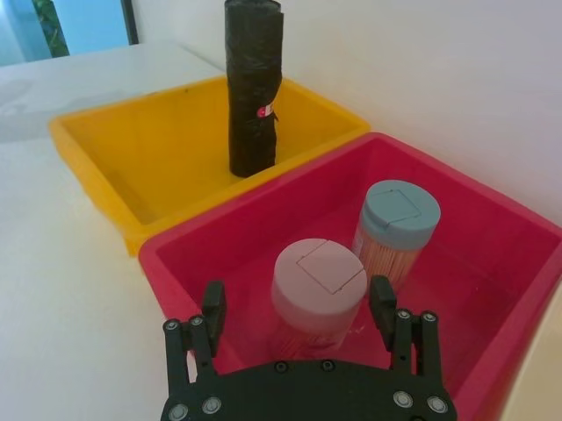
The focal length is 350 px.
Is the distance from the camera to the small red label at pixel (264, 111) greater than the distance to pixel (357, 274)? Yes.
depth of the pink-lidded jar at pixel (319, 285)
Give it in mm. About 171 mm.
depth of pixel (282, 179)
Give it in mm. About 252 mm.
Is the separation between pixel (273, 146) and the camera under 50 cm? Yes.
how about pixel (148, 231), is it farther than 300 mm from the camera No.
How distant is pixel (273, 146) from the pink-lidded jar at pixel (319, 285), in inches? About 7.5 in.
